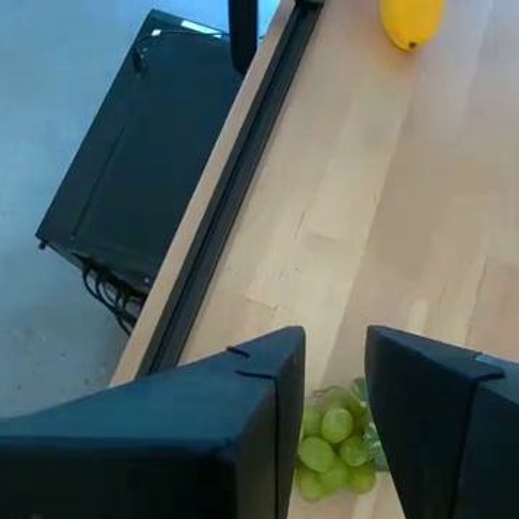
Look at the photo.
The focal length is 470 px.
1. What's the along-axis gap between the gripper tips and the yellow fruit?
A. 35.3 cm
B. 155.9 cm
C. 327.6 cm
D. 74.1 cm
A
2. Relative to the hand, does the yellow fruit fall on the left or right?
A. left
B. right
B
3. Which way in the onboard image, up or down, gets the tool pointing at the yellow fruit?
A. up
B. down
A
